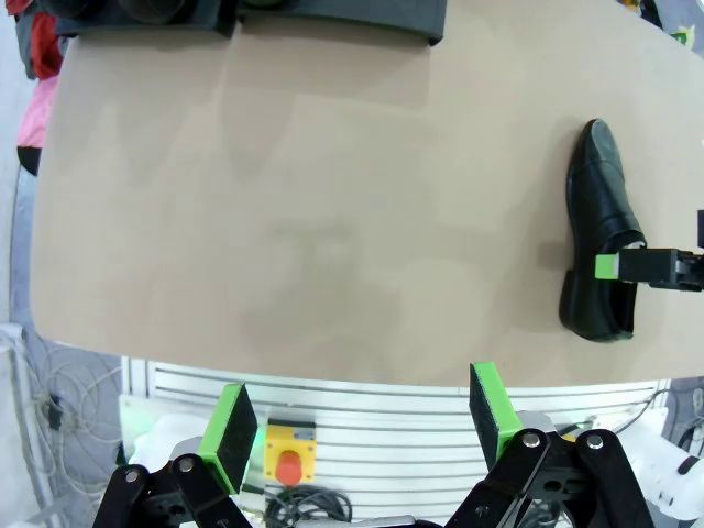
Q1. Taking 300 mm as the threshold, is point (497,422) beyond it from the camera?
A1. Nope.

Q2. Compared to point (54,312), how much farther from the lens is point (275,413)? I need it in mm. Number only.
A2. 176

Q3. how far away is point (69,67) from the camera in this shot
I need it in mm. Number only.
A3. 367

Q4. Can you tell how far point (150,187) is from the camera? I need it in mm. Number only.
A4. 396

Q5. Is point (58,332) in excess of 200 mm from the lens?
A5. Yep.

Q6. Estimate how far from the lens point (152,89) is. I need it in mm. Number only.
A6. 385

